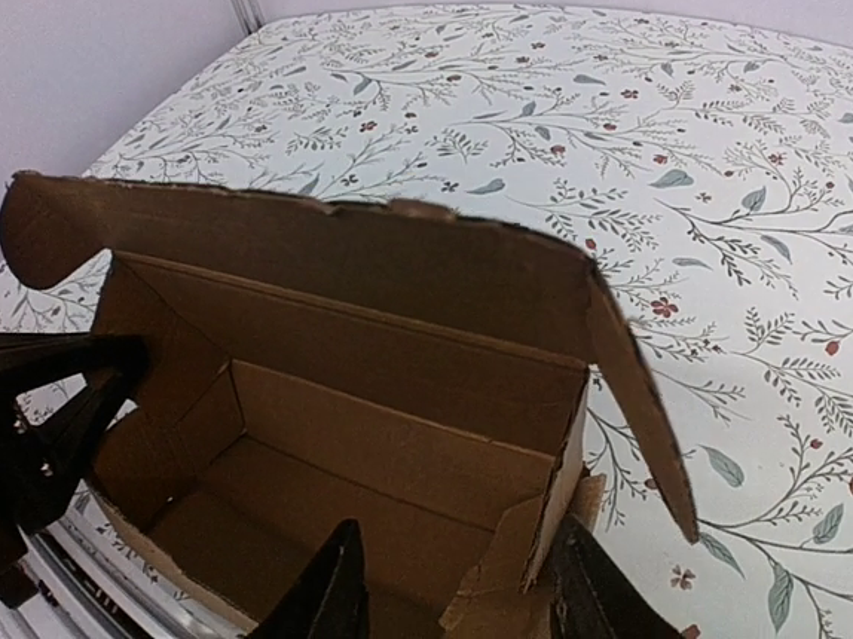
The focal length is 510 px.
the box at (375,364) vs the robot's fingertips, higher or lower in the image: Higher
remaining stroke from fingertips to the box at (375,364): 2.7 in
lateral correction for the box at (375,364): Left
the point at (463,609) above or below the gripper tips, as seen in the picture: Below
